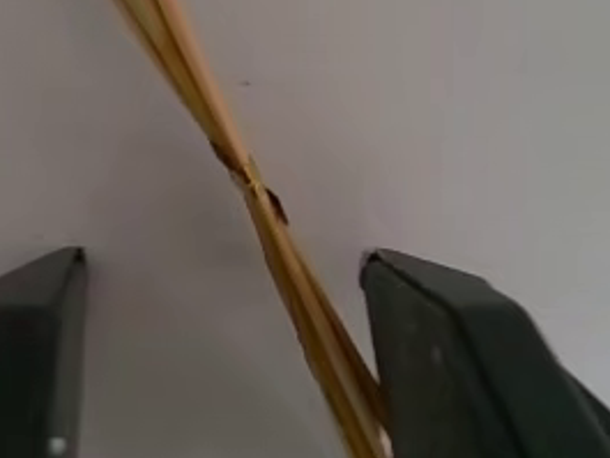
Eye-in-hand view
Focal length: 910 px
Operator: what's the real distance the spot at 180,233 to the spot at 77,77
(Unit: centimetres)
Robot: 2.1 cm
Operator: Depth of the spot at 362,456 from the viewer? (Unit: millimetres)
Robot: 104 mm
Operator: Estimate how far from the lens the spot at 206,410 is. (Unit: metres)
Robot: 0.102 m
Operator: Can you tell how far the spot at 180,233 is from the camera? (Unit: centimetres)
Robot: 10.1 cm
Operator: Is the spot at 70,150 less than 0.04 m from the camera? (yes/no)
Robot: no
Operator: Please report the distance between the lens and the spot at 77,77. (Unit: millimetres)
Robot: 97 mm
